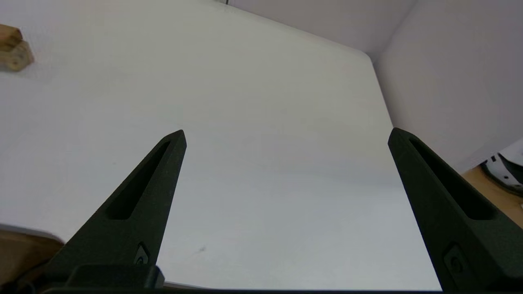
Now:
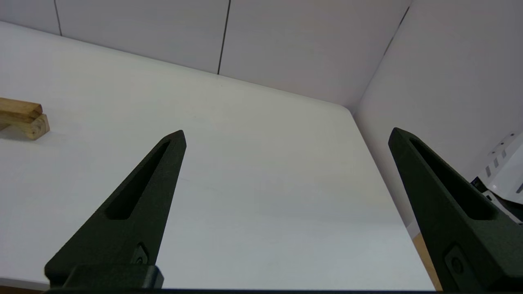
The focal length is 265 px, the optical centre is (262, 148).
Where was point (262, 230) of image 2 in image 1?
[263, 186]
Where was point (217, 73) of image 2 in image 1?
[226, 3]
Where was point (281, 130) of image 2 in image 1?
[292, 76]
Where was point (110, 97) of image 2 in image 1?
[103, 25]
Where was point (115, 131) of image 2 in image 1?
[109, 67]
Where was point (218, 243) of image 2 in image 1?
[216, 197]
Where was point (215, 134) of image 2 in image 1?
[220, 77]
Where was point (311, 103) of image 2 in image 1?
[328, 47]
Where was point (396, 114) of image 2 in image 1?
[423, 67]
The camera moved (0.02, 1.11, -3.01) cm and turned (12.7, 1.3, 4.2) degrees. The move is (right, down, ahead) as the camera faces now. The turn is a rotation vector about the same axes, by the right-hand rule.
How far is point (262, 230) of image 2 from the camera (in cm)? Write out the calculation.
In image 1: (263, 186)
Lens distortion: small
Corrected for the turn = (263, 186) rotated by (-12.7, -1.3, -4.2) degrees = (262, 249)
Parallax in y = 249 - 230 = 19 px
Pixels from centre = 249 - 148 = 101 px
Depth = (focal length × move down - pixels from centre × move ahead) / parallax = (265 × 1.11 - 101 × (-3.01)) / 19 = (294.15 - (-304.01)) / 19 = 598.16 / 19 = 31.5 cm
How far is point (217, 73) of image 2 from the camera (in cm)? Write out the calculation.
In image 1: (226, 3)
Lens distortion: small
Corrected for the turn = (226, 3) rotated by (-12.7, -1.3, -4.2) degrees = (216, 75)
Parallax in y = 75 - 73 = 2 px, too small to triangulate
Depth ≈ 64.4 cm
